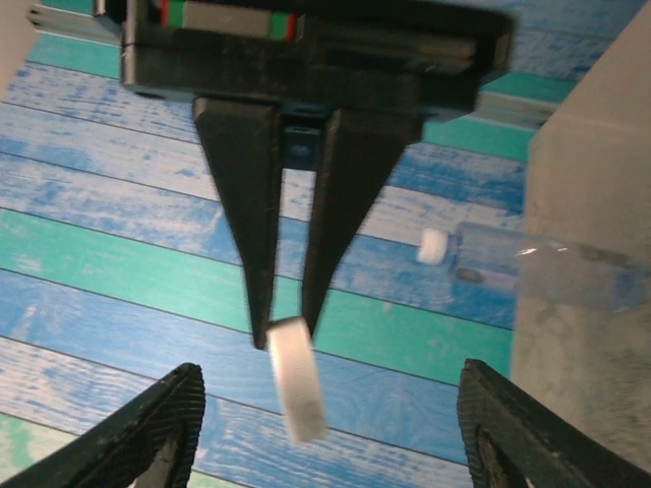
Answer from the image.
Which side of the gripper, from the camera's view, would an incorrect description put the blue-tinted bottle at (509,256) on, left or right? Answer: left
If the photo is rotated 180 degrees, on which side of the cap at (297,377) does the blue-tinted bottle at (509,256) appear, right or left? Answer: left
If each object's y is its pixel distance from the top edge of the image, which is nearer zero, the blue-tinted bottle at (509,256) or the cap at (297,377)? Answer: the blue-tinted bottle
